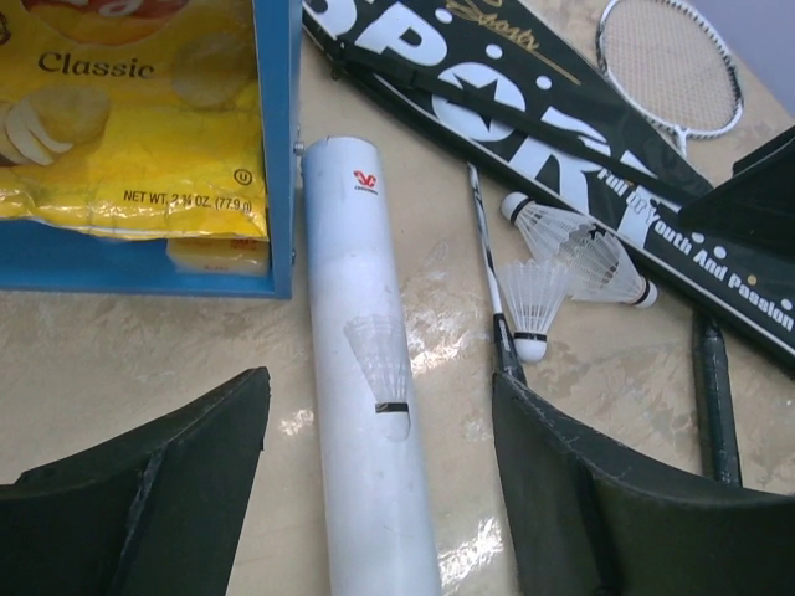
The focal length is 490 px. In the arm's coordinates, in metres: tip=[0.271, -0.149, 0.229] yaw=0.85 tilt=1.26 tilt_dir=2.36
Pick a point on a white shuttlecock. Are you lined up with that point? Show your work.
White shuttlecock: at (377, 335)
Going straight down, the gripper lands at: (342, 446)
Offset right in the picture ≈ 0.019 m
Offset up in the picture ≈ 0.070 m
Picture right, in the arm's axes = (cos(yaw), sin(yaw)) = (cos(0.85), sin(0.85)) = (0.660, 0.751)
Picture up, in the arm's axes = (-sin(yaw), cos(yaw)) = (-0.751, 0.660)
Move = offset right × picture right + offset up × picture up = 0.019 × (0.660, 0.751) + 0.070 × (-0.751, 0.660) = (-0.040, 0.060) m
Target = tip + move = (0.271, -0.149) + (-0.040, 0.060) = (0.231, -0.089) m
Length of the move = √((-0.040)² + 0.060²) = 0.072 m
Lined up (within 0.02 m)? 0.072 ≥ 0.02, so no
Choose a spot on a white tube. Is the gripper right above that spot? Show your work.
White tube: at (379, 527)
Going straight down, the gripper lands at: (342, 446)
Offset right in the picture ≈ 0.023 m
Offset up in the picture ≈ -0.045 m
Picture right, in the arm's axes = (cos(yaw), sin(yaw)) = (cos(0.85), sin(0.85)) = (0.660, 0.751)
Picture up, in the arm's axes = (-sin(yaw), cos(yaw)) = (-0.751, 0.660)
Move = offset right × picture right + offset up × picture up = 0.023 × (0.660, 0.751) + (-0.045) × (-0.751, 0.660) = (0.049, -0.012) m
Target = tip + move = (0.271, -0.149) + (0.049, -0.012) = (0.320, -0.161) m
Length of the move = √(0.049² + (-0.012)²) = 0.050 m
Lined up (within 0.02 m)? 0.050 ≥ 0.02, so no
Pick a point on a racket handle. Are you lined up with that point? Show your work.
Racket handle: at (711, 360)
Going straight down, the gripper lands at: (342, 446)
Offset right in the picture ≈ 0.319 m
Offset up in the picture ≈ 0.082 m
Picture right, in the arm's axes = (cos(yaw), sin(yaw)) = (cos(0.85), sin(0.85)) = (0.660, 0.751)
Picture up, in the arm's axes = (-sin(yaw), cos(yaw)) = (-0.751, 0.660)
Move = offset right × picture right + offset up × picture up = 0.319 × (0.660, 0.751) + 0.082 × (-0.751, 0.660) = (0.149, 0.294) m
Target = tip + move = (0.271, -0.149) + (0.149, 0.294) = (0.420, 0.145) m
Length of the move = √(0.149² + 0.294²) = 0.330 m
Lined up (within 0.02 m)? 0.330 ≥ 0.02, so no
